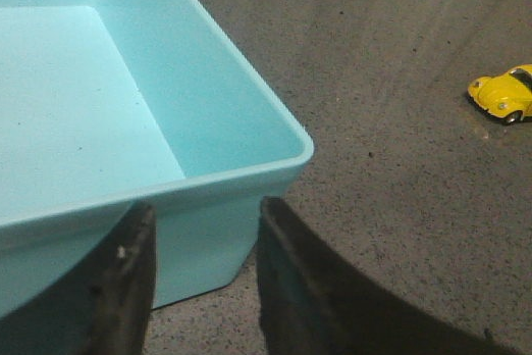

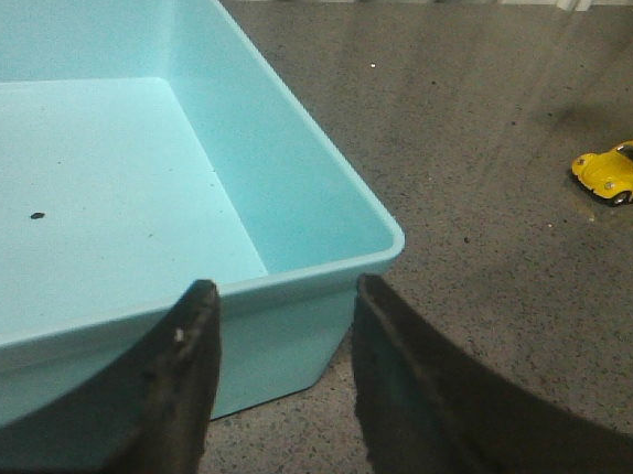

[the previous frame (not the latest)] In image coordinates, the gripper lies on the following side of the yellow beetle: left.
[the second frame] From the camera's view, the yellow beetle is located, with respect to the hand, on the right.
